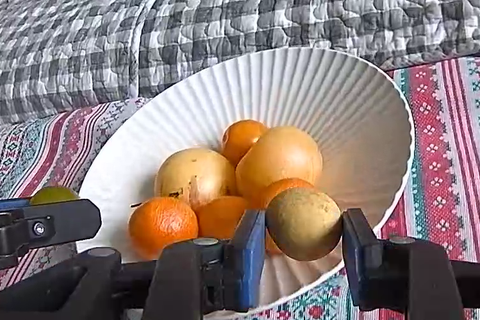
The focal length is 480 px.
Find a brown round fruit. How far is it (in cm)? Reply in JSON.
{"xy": [304, 219], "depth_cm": 13.5}
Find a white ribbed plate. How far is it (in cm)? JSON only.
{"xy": [347, 104], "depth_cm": 29.6}
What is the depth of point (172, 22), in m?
0.419
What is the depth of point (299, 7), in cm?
37.8
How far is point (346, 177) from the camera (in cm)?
26.0
